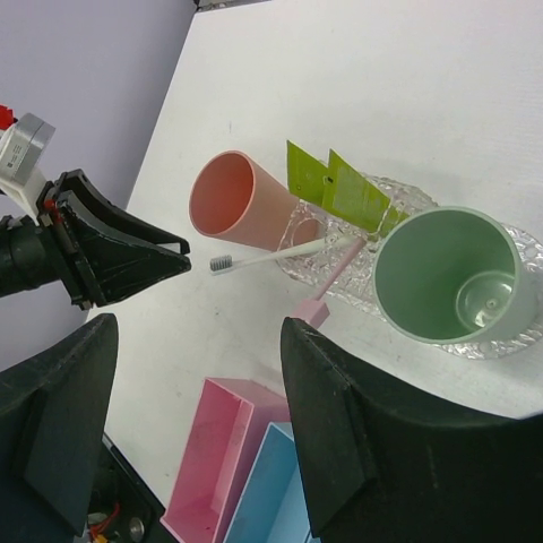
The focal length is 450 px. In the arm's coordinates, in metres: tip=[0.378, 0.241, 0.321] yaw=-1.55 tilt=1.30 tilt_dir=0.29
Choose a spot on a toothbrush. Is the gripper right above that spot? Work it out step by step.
Toothbrush: at (222, 265)
Going straight down, the gripper lands at: (473, 379)
Gap right in the picture ~ -0.146 m
Gap up in the picture ~ 0.100 m
Picture right, in the arm's axes = (cos(yaw), sin(yaw)) = (cos(-1.55), sin(-1.55)) = (0.021, -1.000)
Picture up, in the arm's axes = (-sin(yaw), cos(yaw)) = (1.000, 0.021)
Move = gap right * picture right + gap up * picture up = -0.146 * (0.021, -1.000) + 0.100 * (1.000, 0.021) = (0.097, 0.148) m
Target = tip + move = (0.378, 0.241) + (0.097, 0.148) = (0.475, 0.389) m
Distance to move = sqrt(0.097**2 + 0.148**2) = 0.177 m
Lined up (within 0.02 m)? 0.177 >= 0.02, so no
